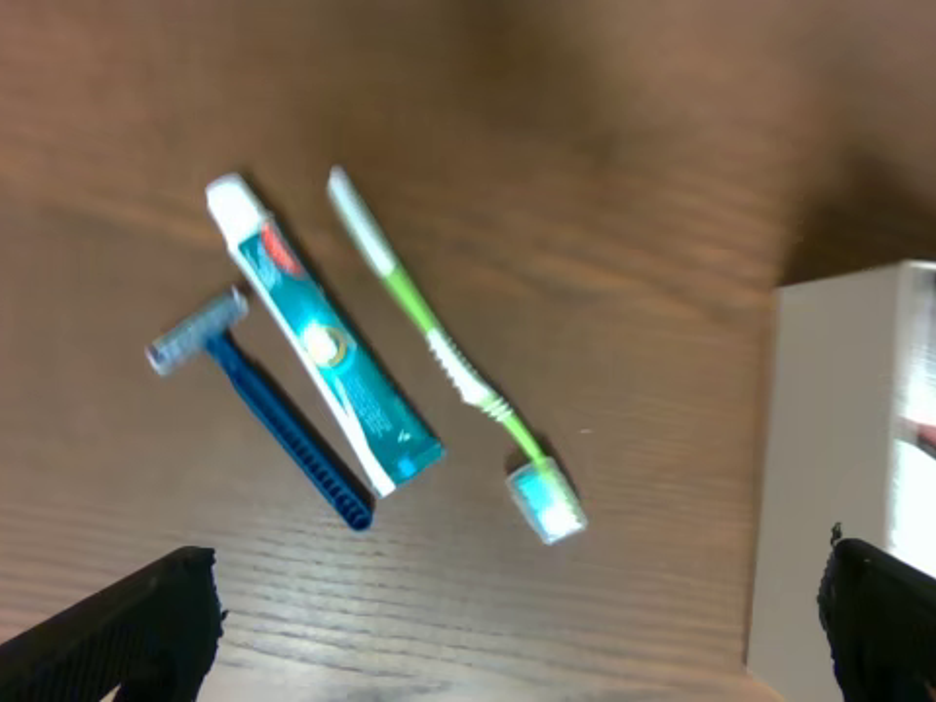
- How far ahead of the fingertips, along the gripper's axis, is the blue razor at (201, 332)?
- I'd say 18.2 centimeters.
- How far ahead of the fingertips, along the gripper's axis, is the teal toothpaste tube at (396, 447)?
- I'd say 16.7 centimeters.
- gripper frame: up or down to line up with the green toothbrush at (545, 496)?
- In the gripper's frame, pointing straight at the green toothbrush at (545, 496) requires the gripper to move down.
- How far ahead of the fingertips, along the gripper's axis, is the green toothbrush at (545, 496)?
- I'd say 16.4 centimeters.
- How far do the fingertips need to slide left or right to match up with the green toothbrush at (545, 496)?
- 1.8 centimeters to the right, approximately.
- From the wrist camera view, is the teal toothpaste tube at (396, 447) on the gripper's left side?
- Yes.
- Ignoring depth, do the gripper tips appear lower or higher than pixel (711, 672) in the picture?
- In the picture, the gripper tips appear higher than pixel (711, 672).
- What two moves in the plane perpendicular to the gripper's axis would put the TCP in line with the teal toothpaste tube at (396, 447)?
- You'd move 4.9 centimeters to the left and 9.2 centimeters down.
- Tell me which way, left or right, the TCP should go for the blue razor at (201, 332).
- For the blue razor at (201, 332), it's left.
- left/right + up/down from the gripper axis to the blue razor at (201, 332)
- The sideways and vertical offset from the gripper's axis to the blue razor at (201, 332) is 13.3 centimeters to the left and 4.2 centimeters down.
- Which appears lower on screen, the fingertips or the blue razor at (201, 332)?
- In the camera image, the fingertips appear lower than the blue razor at (201, 332).
